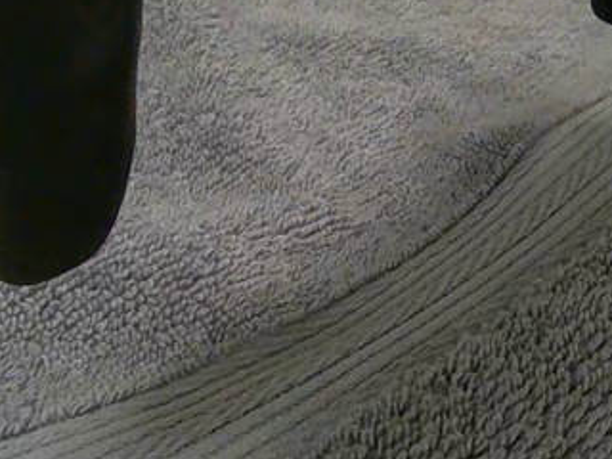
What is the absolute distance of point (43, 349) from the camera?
146mm

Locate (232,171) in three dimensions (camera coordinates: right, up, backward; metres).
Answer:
(-0.017, 0.014, -0.186)

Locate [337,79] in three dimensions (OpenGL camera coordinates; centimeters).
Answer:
(0.9, 4.3, -21.6)

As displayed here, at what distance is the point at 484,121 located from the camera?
0.20m

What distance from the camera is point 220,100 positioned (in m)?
0.21

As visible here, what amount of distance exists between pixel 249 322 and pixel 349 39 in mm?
113

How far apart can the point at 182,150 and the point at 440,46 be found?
0.297ft

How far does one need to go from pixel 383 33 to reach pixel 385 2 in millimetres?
20

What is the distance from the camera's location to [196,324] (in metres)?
0.15

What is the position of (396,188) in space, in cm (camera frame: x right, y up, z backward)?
(2.2, 1.0, -17.8)

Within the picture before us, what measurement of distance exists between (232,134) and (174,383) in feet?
0.25

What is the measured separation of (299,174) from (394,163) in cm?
2.5

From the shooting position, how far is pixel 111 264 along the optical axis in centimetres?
15.8

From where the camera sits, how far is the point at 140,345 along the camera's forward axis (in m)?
0.15

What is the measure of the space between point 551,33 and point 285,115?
0.335ft

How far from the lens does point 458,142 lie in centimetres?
19.7

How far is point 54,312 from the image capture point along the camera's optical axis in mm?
151

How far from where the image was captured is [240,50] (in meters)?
0.22
